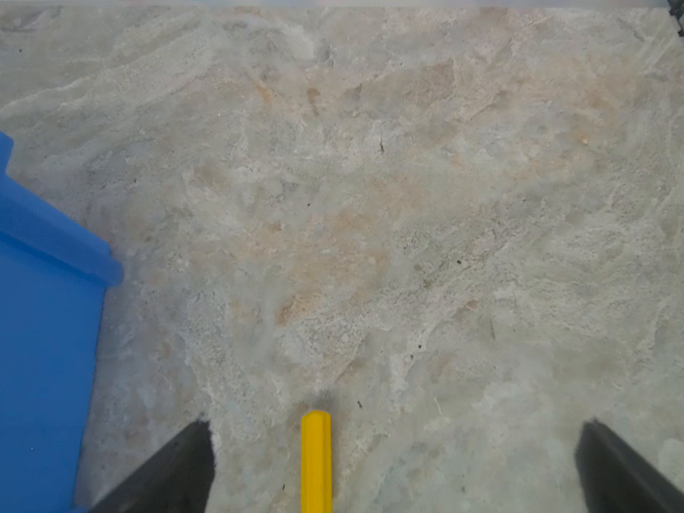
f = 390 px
| pixel column 372, row 110 range from camera | 32.8 cm. |
| the yellow handle at column 315, row 480 distance to camera | 23.6 cm. |
| pixel column 667, row 279 camera range | 25.8 cm. |
| far object pixel column 286, row 316 vs pixel column 42, row 296 | Pixel column 286, row 316. |
| range to pixel column 316, row 173 | 31.4 cm. |
| pixel column 75, row 470 depth (from camera) | 26.1 cm. |
| d(pixel column 316, row 173, pixel column 286, row 316) | 10.7 cm. |
